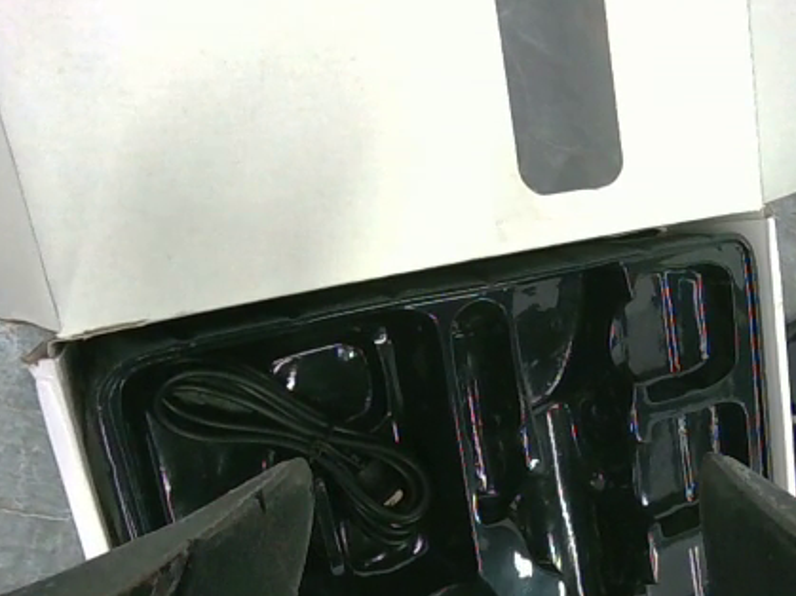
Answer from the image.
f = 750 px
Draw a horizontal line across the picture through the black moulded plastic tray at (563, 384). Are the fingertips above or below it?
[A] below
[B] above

[A]

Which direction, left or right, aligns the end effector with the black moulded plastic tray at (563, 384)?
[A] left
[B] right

[B]

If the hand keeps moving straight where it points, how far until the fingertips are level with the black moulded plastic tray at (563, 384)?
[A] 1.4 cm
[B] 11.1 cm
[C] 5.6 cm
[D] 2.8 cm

[B]

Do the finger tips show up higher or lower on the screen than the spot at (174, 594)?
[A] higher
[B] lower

[A]

